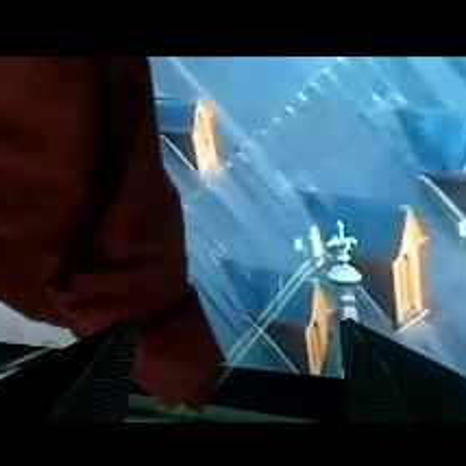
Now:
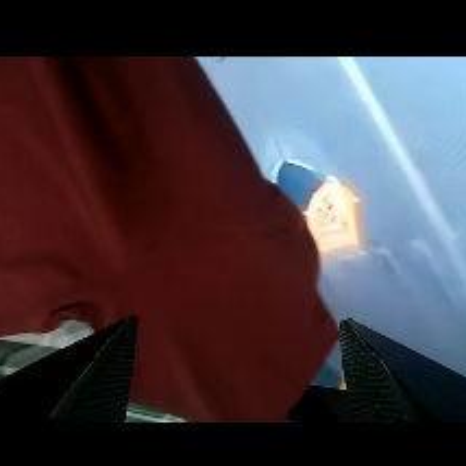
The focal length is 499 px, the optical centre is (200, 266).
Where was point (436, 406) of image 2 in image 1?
on the gripper
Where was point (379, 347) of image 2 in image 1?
on the gripper
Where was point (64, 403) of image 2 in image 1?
on the gripper
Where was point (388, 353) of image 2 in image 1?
on the gripper
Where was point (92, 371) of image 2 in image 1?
on the gripper
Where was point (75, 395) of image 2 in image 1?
on the gripper
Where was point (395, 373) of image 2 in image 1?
on the gripper
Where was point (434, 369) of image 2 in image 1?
on the gripper
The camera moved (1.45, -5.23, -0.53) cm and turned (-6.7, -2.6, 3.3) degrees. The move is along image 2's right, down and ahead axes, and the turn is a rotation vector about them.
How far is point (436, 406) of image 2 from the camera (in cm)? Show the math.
Match in image 1: it moves with the camera, so can't triangulate
Depth: about 11.8 cm
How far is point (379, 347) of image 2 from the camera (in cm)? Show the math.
Match in image 1: it moves with the camera, so can't triangulate
Depth: about 15.0 cm
